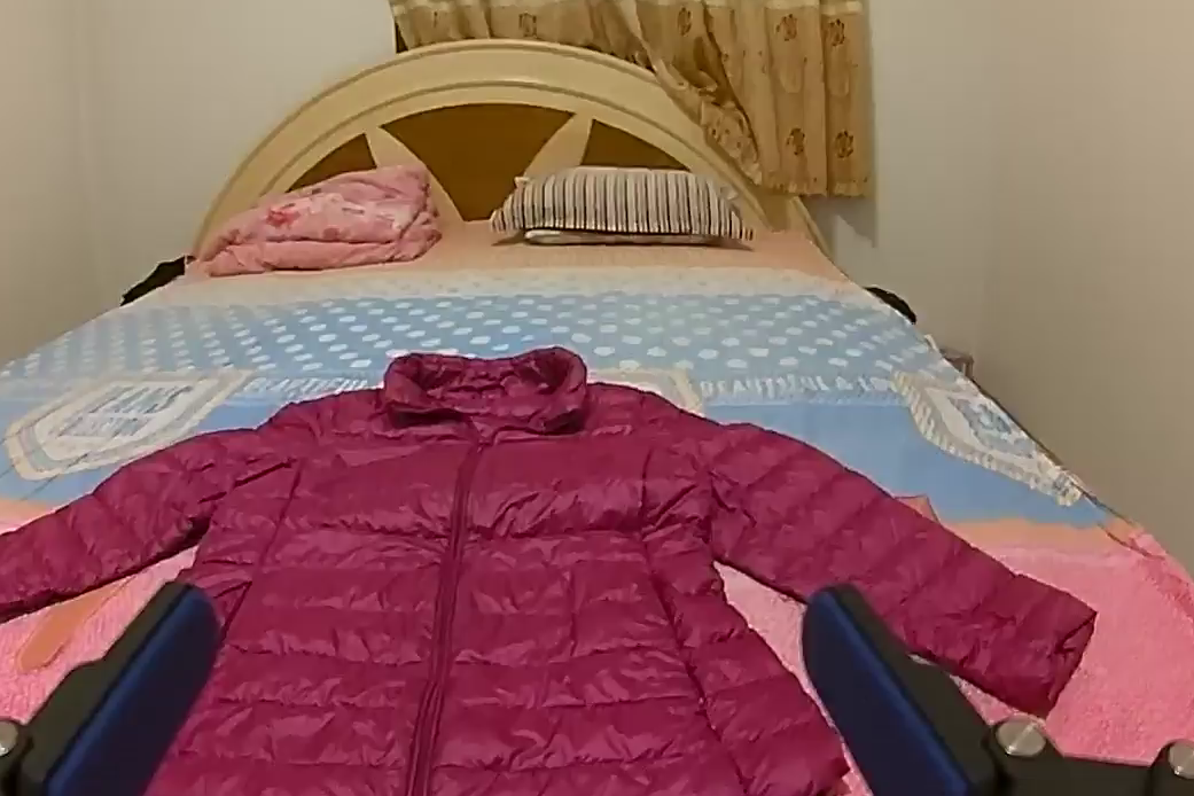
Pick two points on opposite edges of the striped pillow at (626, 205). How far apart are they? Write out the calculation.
Real span: about 57.2 cm
Opposite edges: (501, 204), (739, 207)
Span in the image = sqrt((739 - 501)^2 + (207 - 204)^2) = 238 px
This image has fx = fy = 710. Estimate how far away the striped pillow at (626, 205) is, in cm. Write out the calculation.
Distance from the camera = focal length * real span / span in the image = 710 * 57.2 / 238 = 170.6 cm
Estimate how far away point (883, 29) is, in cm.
164.2
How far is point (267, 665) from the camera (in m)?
0.38
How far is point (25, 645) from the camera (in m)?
0.41
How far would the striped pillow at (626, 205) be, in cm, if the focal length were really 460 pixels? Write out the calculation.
Distance from the camera = focal length * real span / span in the image = 460 * 57.2 / 238 = 110.6 cm
